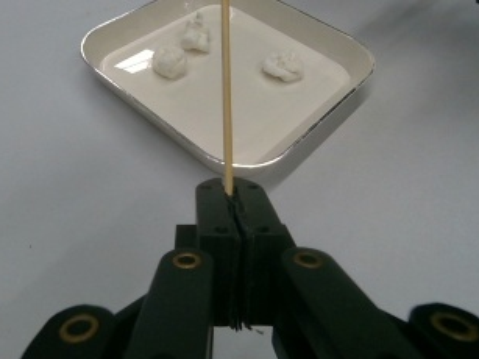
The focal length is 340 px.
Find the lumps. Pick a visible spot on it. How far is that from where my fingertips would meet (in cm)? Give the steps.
Where the fingertips would meet: at (219, 209), depth: about 11.4 cm
Lumps: at (169, 61), depth: about 21.4 cm
Ahead = object depth - fingertip depth = 21.4 - 11.4 = 10.0 cm
Right of the fingertips: about -2.3 cm
Down from the fingertips: about -8.7 cm
Straight-line distance = sqrt(ahead^2 + right^2 + down^2) = sqrt(10.0^2 + (-2.3)^2 + (-8.7)^2) = 13.5 cm
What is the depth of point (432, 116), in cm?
21.9
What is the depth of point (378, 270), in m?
0.157
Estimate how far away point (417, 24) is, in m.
0.281
